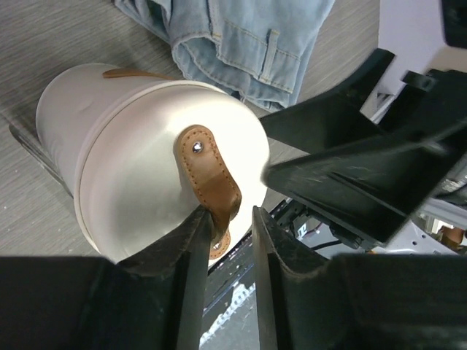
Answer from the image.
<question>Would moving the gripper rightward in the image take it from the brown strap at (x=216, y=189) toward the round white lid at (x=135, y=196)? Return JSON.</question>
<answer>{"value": "no"}</answer>
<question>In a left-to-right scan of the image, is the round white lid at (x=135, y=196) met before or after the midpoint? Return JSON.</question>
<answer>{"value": "before"}</answer>
